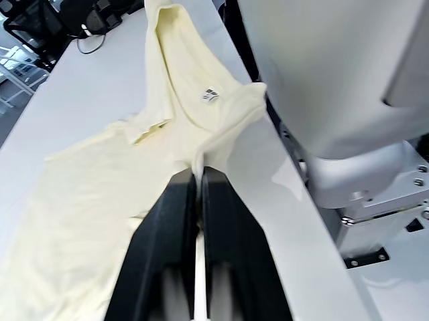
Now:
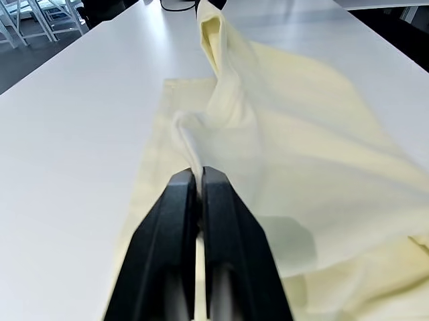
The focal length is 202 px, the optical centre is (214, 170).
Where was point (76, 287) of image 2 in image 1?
[9, 311]
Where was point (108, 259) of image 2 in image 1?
[24, 291]
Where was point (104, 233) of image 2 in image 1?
[23, 274]
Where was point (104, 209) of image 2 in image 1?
[24, 258]
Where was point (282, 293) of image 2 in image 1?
on the gripper
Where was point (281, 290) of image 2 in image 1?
on the gripper
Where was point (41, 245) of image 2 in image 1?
out of view
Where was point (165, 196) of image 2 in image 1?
on the gripper
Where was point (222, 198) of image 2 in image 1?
on the gripper
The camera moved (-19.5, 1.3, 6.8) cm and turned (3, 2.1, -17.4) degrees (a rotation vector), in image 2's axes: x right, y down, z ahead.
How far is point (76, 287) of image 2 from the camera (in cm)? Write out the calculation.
Match in image 1: (9, 311)
Lens distortion: too large to triangulate
Depth ≈ 14.9 cm
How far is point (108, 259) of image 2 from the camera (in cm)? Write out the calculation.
Match in image 1: (24, 291)
Lens distortion: small
Without the rotation = (24, 291) rotated by (-3, -2.1, 17.4) degrees = (-27, 242)
Disparity in x = -27 − 108 = -135 px
Pixels from centre = -27 − 214 = -241 px
Depth = (focal length × move right − pixels from centre × move ahead) / disparity = (202 × (-19.5) − (-241) × 6.8) / (-135) = (-3939 − (-1638.8)) / (-135) = -2300.2 / (-135) = 17.0 cm
